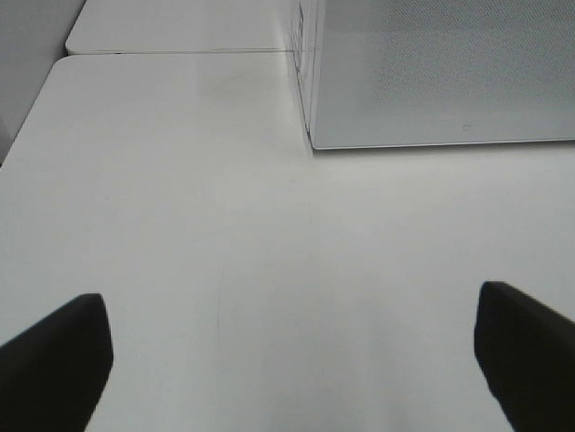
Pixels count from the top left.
The camera sees pixel (41, 305) at a depth of 40.8 cm.
The camera is separated from pixel (500, 368) by 11.1 cm.
From the camera's viewpoint, the farther of pixel (255, 25) and pixel (534, 182) is pixel (255, 25).
